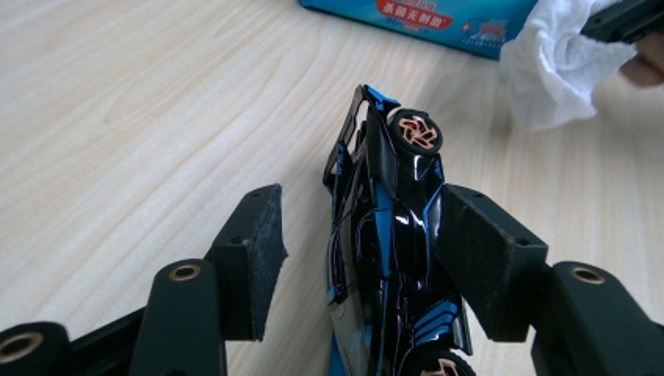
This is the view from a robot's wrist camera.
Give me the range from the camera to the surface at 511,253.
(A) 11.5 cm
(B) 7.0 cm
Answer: B
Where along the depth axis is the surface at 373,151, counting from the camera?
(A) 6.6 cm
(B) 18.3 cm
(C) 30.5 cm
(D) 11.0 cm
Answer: D
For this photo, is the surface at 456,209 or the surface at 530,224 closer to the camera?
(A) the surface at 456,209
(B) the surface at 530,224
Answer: A
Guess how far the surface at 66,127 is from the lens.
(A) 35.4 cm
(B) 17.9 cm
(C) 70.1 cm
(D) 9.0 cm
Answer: B
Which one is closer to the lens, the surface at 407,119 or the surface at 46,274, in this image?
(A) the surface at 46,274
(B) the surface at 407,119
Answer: B
